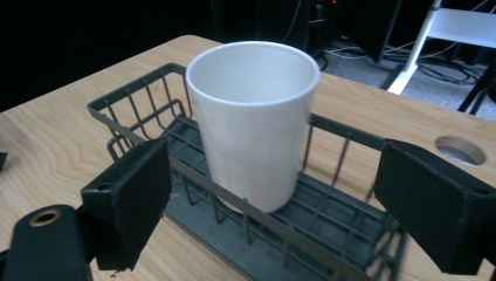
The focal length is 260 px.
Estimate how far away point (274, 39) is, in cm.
146.3
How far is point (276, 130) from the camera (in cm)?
12.7
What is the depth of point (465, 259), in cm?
6.5
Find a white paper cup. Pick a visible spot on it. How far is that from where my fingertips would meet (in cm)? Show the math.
Where the fingertips would meet: at (267, 155), depth ≈ 11.2 cm
White paper cup: at (252, 79), depth ≈ 17.8 cm
Ahead = object depth - fingertip depth = 17.8 - 11.2 = 6.6 cm
Right of the fingertips ≈ -0.6 cm
Down from the fingertips ≈ -4.9 cm
Distance = sqrt(ahead^2 + right^2 + down^2) = sqrt(6.6^2 + (-0.6)^2 + (-4.9)^2) = 8.2 cm
